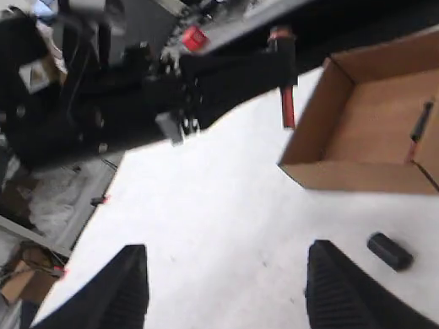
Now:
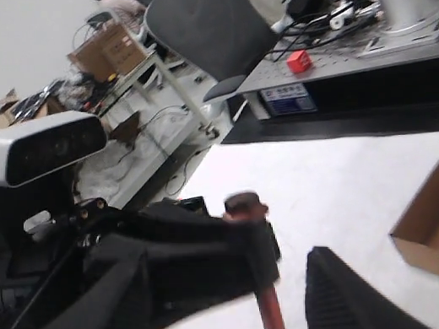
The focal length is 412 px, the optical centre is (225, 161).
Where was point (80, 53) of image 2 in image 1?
hidden
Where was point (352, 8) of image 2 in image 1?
out of view
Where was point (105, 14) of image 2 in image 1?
hidden
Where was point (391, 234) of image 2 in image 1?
[279, 164]
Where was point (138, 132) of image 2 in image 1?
hidden
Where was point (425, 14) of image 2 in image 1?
out of view
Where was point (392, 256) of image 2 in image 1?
[293, 188]
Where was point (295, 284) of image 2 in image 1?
[214, 243]
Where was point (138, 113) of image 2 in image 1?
hidden
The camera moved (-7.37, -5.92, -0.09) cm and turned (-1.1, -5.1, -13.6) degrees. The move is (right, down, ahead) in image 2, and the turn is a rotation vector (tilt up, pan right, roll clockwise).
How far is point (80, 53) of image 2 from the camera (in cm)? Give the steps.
Same point in image 1: hidden, so can't triangulate
Depth by eye ≈ 232.4 cm
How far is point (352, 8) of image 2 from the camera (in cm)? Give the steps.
Same point in image 1: out of view, so can't triangulate
Depth by eye ≈ 76.7 cm
